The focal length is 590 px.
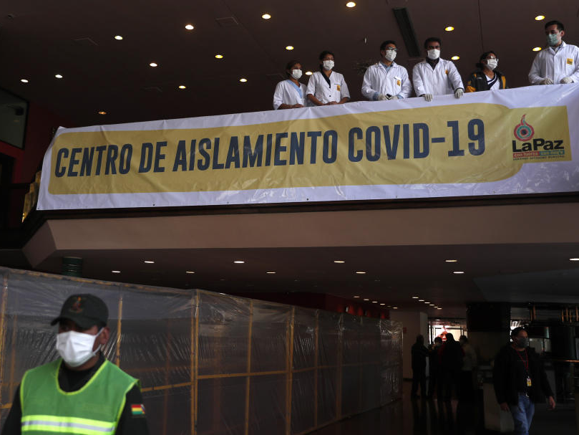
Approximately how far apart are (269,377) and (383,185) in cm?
372

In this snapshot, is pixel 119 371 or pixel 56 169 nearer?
pixel 119 371

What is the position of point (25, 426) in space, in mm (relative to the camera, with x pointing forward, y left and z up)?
(2403, 1089, -859)

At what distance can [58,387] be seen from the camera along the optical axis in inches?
95.7

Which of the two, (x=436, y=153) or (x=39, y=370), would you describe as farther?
(x=436, y=153)

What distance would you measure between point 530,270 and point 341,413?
5.27m

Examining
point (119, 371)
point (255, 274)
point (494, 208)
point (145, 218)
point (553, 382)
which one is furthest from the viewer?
point (553, 382)

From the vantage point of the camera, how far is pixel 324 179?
7396 millimetres

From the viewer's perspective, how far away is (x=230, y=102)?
1531cm

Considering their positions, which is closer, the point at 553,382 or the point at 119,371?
the point at 119,371

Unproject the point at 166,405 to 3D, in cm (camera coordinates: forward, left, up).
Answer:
(628, 132, -202)

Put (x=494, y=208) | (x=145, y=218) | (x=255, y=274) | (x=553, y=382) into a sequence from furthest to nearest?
(x=553, y=382), (x=255, y=274), (x=145, y=218), (x=494, y=208)

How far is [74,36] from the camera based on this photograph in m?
11.9

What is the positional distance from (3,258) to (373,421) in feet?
28.9

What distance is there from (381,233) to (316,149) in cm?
135

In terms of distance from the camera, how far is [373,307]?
23.3 meters

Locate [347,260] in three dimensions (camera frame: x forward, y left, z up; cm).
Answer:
(891, -87, -65)

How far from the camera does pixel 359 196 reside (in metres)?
7.26

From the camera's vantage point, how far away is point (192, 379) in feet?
22.5

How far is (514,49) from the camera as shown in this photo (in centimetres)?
1230

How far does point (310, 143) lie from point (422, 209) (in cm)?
164

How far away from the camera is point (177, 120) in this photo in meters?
8.18

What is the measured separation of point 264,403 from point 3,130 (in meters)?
9.78
